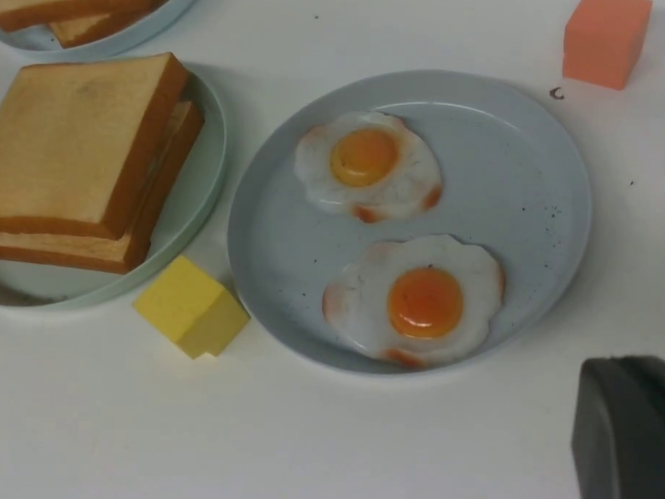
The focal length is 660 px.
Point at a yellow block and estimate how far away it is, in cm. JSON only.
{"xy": [186, 304], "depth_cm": 31.5}
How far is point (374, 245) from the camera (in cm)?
34.5
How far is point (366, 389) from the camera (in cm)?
31.3
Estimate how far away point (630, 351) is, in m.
0.297
